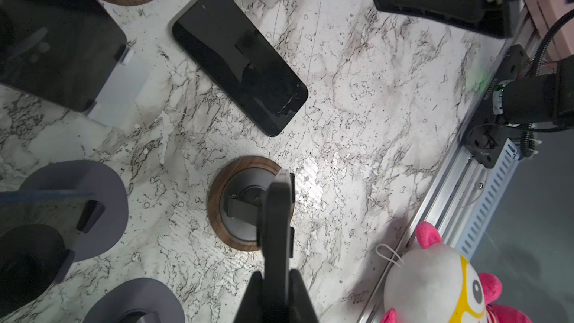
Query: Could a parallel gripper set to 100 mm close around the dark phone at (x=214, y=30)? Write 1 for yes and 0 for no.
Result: 1
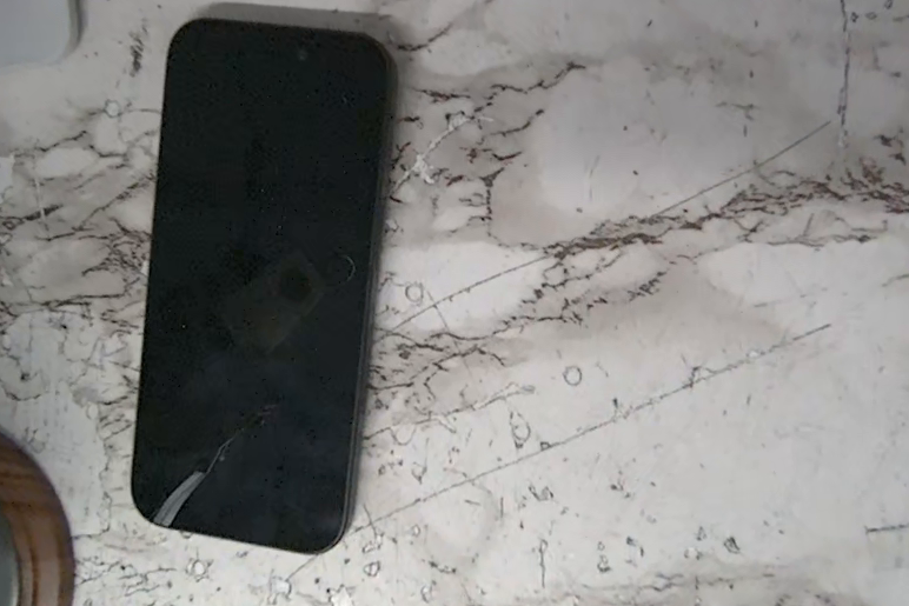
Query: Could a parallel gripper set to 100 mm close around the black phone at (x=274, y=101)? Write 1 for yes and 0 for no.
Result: 1
